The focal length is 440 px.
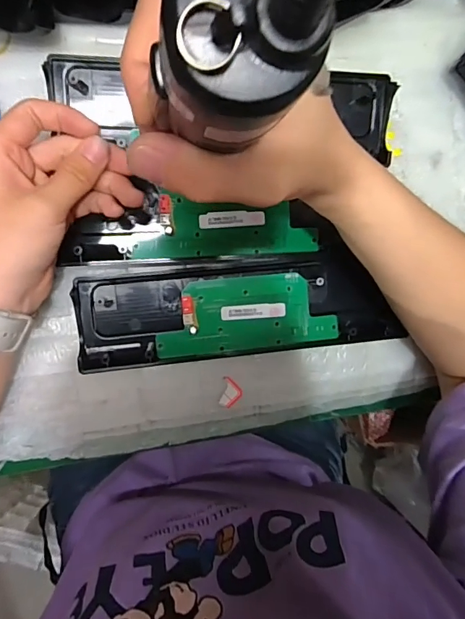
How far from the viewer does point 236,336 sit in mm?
331

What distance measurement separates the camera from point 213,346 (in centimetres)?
32.9

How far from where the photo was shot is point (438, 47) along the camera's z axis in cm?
34.7

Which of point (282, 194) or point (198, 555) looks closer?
point (282, 194)

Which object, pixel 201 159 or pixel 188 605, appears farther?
pixel 188 605

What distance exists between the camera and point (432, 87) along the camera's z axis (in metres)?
0.349

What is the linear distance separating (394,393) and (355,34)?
0.952ft

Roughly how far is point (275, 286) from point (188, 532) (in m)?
0.186

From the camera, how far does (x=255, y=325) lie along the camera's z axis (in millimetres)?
334

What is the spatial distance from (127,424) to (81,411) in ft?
0.115

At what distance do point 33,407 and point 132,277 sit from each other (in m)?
0.120

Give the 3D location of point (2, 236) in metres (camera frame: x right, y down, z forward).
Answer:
(-0.127, -0.040, 0.242)

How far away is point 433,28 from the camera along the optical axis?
13.72 inches

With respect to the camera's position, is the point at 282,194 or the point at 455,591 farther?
the point at 455,591

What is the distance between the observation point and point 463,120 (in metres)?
0.359

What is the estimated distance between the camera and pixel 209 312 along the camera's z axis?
0.327 meters

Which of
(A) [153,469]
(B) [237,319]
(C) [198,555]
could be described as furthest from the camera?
(A) [153,469]

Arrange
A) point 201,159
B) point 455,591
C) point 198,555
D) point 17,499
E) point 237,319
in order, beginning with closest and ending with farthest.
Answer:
1. point 201,159
2. point 455,591
3. point 198,555
4. point 237,319
5. point 17,499

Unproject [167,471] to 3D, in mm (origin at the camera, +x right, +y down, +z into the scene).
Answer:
(-62, 155, 421)

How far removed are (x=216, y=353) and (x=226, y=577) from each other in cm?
14.4

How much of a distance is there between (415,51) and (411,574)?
0.369 m

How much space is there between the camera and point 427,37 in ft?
1.141

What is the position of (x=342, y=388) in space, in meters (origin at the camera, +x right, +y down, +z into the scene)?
(0.090, 0.065, 0.360)
